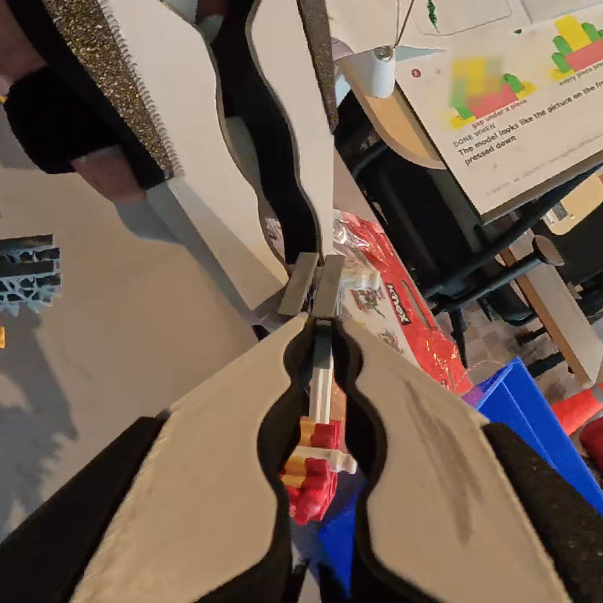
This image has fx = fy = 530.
[request] How far away does point <408, 182> sit from the point where this was shot?
[reply] 1.589 m.
[request] What's the camera's distance to point <540, 350>?
[reply] 4.241 m.
[request] Distance of point <310, 353> from the lens?
[reply] 0.124 m.
[request] Is point <363, 562> less than 0.1 m from the camera?
[reply] Yes.
[request] Give me the difference in range between point <355, 235> and point <506, 145>, the first being farther.
[reply] 0.275 m.
